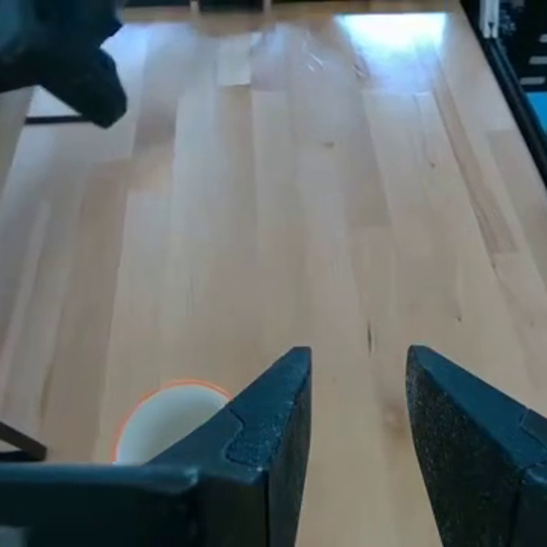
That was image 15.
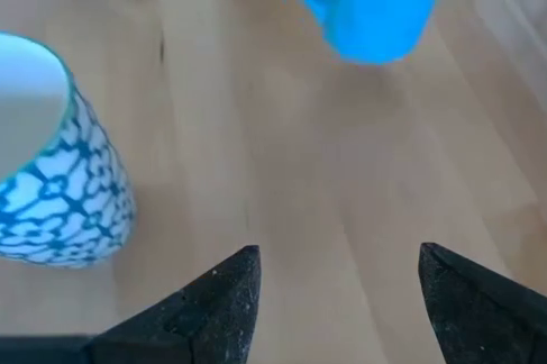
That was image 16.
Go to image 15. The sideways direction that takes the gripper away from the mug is right.
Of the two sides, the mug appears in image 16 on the left.
